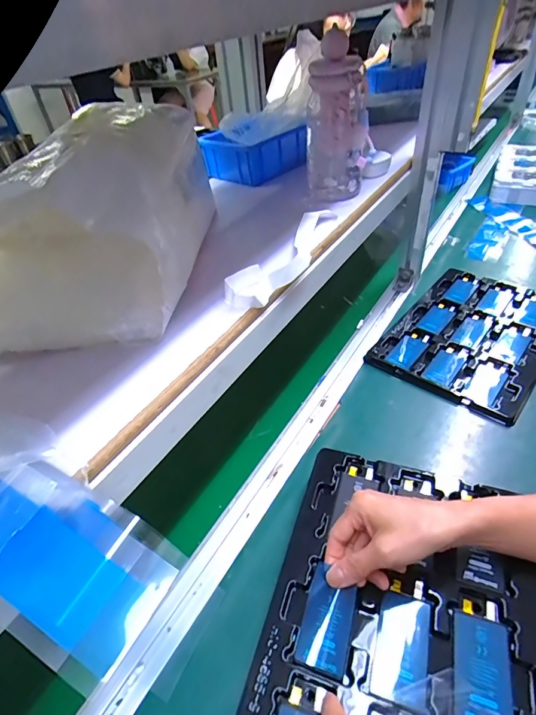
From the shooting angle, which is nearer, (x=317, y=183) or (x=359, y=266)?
(x=317, y=183)

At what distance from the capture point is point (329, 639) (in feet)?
1.17

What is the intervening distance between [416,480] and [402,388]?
0.20m

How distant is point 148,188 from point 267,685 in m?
0.43

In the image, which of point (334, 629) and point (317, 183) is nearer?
point (334, 629)

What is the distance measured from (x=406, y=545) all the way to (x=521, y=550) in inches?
4.48

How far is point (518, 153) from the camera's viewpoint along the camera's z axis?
3.736 feet

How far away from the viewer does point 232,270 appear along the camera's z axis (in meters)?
0.50

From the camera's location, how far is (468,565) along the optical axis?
39.2 centimetres

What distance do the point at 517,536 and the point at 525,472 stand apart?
0.561ft

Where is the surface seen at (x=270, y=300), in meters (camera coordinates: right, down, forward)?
(0.002, -0.059, 0.419)

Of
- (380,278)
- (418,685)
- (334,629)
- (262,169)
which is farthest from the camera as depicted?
(380,278)

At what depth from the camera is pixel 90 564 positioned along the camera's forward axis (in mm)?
228

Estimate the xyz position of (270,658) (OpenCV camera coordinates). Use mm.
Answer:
(2, 255, 344)

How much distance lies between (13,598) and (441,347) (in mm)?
630

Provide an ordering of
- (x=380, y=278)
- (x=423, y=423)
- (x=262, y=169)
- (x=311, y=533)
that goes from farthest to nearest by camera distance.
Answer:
(x=380, y=278) → (x=262, y=169) → (x=423, y=423) → (x=311, y=533)

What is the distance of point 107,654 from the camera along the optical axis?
20.2 cm

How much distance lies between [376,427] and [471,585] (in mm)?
226

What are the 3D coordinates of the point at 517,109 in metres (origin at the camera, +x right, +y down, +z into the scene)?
(0.980, -0.973, 1.594)

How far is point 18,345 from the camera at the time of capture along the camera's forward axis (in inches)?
14.72

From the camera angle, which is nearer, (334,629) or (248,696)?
(248,696)

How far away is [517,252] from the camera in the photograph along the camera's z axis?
0.85 meters

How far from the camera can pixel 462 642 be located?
344 millimetres
